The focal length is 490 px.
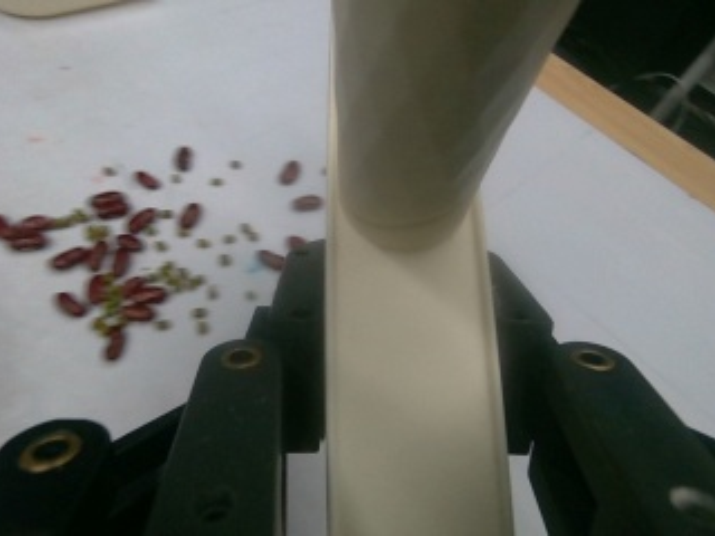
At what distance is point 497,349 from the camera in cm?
7.8

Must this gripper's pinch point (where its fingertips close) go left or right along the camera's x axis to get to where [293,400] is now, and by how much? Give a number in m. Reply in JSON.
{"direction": "left", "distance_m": 0.017}

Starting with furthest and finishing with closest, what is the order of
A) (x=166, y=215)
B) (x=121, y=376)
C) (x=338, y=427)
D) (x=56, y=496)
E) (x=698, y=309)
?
(x=698, y=309)
(x=166, y=215)
(x=121, y=376)
(x=338, y=427)
(x=56, y=496)

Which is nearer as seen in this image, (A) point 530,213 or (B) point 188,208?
(B) point 188,208

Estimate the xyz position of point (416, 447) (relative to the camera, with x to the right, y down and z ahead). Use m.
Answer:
(0.009, 0.026, 0.071)

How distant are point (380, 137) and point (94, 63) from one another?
29.2 centimetres

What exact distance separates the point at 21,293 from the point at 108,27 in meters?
0.204

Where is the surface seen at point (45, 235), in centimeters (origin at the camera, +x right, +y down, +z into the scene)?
(-14.2, -1.5, 21.7)

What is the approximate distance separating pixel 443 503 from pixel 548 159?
0.982ft

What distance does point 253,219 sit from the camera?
0.813 feet

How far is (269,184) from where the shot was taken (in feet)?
0.865

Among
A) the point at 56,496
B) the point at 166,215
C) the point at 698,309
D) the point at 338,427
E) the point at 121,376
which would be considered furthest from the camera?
the point at 698,309

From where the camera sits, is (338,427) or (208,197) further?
(208,197)

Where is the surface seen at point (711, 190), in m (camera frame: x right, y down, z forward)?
(0.266, -0.058, 0.366)

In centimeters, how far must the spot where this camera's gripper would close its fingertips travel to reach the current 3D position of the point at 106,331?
14.2

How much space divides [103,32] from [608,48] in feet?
5.421

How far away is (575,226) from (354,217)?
0.786ft

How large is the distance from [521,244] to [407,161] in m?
0.217

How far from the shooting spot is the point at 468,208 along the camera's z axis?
3.61 inches

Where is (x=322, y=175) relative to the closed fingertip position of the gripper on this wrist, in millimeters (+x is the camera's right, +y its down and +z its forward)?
(-27, -59, 163)

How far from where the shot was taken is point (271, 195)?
25.9 centimetres

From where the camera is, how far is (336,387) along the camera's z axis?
7.6 cm

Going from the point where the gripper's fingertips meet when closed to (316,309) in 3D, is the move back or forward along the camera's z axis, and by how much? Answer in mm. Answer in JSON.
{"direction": "back", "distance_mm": 28}

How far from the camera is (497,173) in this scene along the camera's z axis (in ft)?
1.001

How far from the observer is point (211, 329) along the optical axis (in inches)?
8.24

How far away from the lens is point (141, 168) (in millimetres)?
252
